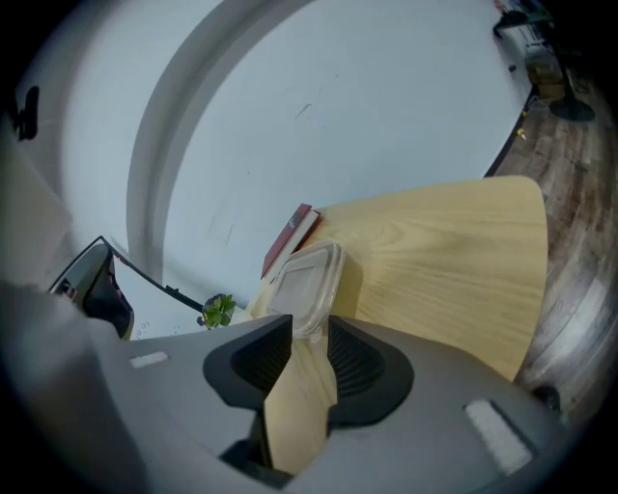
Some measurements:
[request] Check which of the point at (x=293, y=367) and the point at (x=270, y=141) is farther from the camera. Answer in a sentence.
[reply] The farther one is the point at (x=270, y=141).
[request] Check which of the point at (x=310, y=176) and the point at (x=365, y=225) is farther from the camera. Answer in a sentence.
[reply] The farther one is the point at (x=310, y=176).
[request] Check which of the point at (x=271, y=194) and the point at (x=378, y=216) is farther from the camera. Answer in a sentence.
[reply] The farther one is the point at (x=271, y=194).
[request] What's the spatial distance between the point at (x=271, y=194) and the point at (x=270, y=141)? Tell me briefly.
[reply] Looks like 199 millimetres.
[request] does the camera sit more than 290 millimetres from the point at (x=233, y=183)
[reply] Yes
